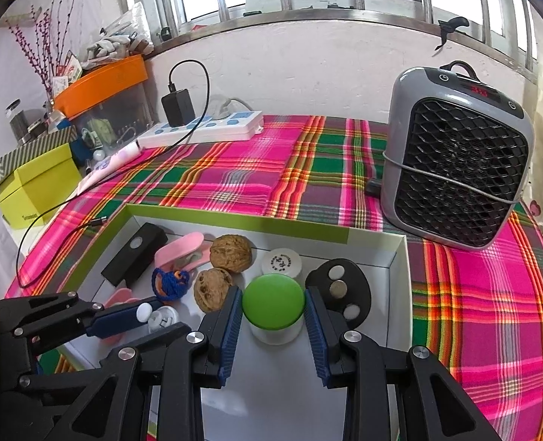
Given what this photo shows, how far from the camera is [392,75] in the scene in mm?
330

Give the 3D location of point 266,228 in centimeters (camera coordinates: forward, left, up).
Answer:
(15.6, 0.3, -0.5)

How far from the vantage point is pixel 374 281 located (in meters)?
0.142

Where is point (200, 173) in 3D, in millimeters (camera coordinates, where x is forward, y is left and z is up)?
(276, 88, 59)

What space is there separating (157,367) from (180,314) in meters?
0.087

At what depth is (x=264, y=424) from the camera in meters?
0.087

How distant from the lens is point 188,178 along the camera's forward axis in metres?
0.274

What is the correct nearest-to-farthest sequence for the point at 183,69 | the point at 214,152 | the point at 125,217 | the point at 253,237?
1. the point at 253,237
2. the point at 125,217
3. the point at 214,152
4. the point at 183,69

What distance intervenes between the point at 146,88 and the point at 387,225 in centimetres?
64.6

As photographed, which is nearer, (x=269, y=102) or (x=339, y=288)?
(x=339, y=288)

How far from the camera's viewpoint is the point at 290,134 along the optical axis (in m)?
0.335

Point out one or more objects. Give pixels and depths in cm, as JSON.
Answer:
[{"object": "grey fan heater", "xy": [456, 171], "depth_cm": 11.2}, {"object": "green lid", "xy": [273, 306], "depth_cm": 11.0}, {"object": "white power strip", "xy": [205, 128], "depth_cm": 34.3}]

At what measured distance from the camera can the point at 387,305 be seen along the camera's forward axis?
0.420 feet

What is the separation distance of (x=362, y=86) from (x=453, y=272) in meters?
0.380

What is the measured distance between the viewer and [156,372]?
59mm

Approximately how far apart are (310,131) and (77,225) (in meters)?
0.380

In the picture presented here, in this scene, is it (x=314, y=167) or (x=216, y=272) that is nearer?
(x=216, y=272)

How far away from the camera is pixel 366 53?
321 millimetres
